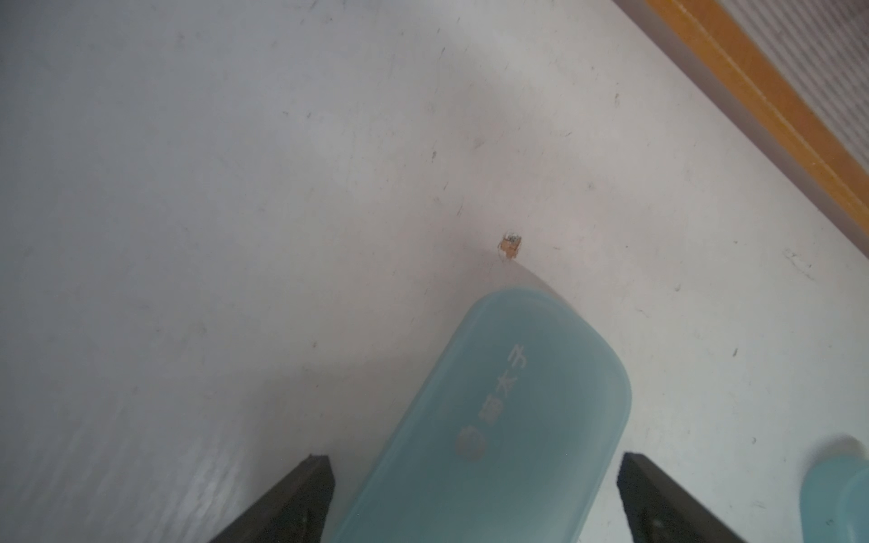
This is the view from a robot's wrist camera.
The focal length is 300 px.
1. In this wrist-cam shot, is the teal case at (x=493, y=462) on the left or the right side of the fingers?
right
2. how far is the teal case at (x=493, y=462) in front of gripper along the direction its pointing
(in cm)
1.1cm in the pointing direction.
